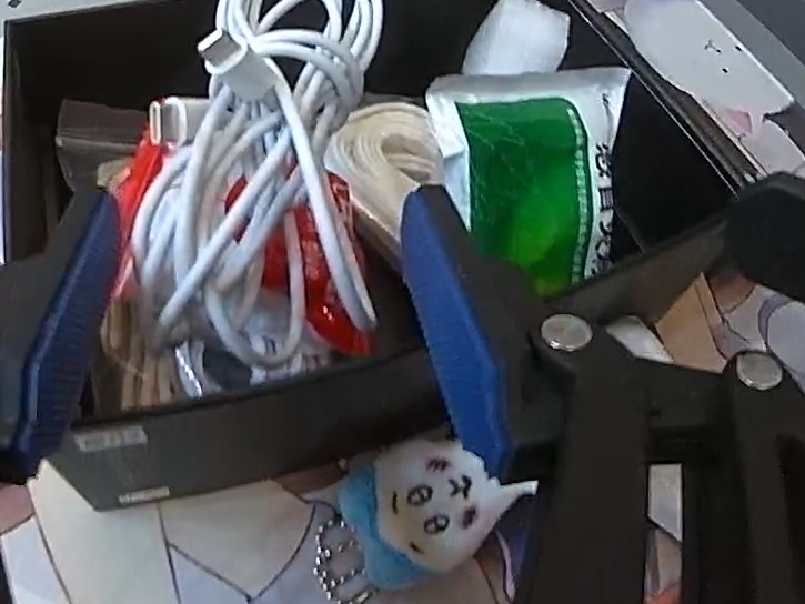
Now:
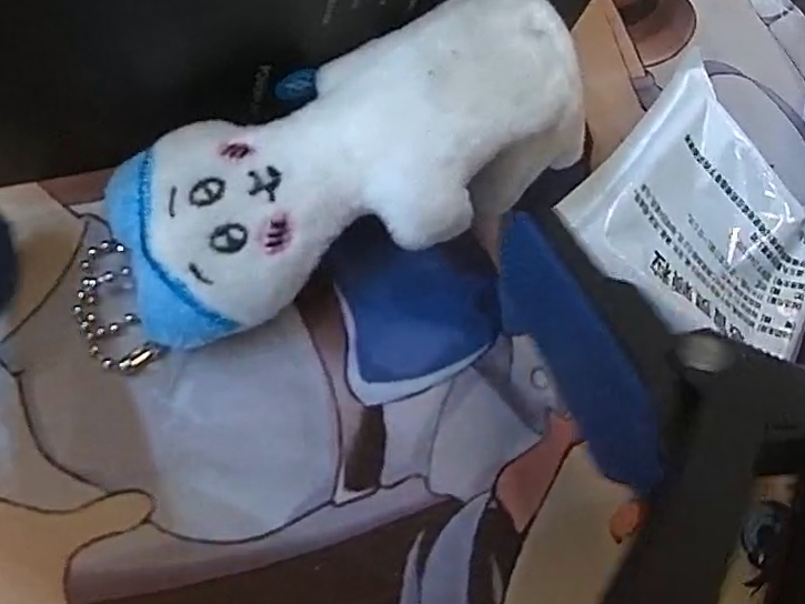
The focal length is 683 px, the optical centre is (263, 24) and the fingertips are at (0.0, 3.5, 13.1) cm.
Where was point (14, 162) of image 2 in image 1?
[259, 470]
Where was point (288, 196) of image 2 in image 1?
[476, 493]
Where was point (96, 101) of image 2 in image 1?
[321, 430]
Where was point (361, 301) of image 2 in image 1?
[513, 538]
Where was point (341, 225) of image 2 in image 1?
[509, 504]
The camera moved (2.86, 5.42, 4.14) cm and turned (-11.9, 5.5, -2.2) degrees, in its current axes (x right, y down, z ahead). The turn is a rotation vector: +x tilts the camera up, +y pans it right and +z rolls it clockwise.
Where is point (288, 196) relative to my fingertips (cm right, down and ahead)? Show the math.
In image 1: (476, 493)
Lens distortion: too large to triangulate
Depth by eye ~ 10.7 cm
Right of the camera = (x - centre x) * depth / focal length = (288 - 263) * 10.7 / 683 = 0.4 cm
Down from the camera = (y - centre y) * depth / focal length = (196 - 24) * 10.7 / 683 = 2.7 cm
Offset = (right, down, depth) - fingertips = (0.4, 2.7, 10.7) - (0.0, 3.5, 13.1) = (0.4, -0.8, -2.4) cm
Would the fingertips close on that exact spot? maybe
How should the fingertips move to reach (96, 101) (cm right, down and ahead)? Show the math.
In image 1: (321, 430)
Lens distortion: too large to triangulate
Depth by eye ~ 11.6 cm
Right of the camera = (x - centre x) * depth / focal length = (96 - 263) * 11.6 / 683 = -2.8 cm
Down from the camera = (y - centre y) * depth / focal length = (101 - 24) * 11.6 / 683 = 1.3 cm
Offset = (right, down, depth) - fingertips = (-2.8, 1.3, 11.6) - (0.0, 3.5, 13.1) = (-2.8, -2.2, -1.5) cm
Would the fingertips close on that exact spot? no
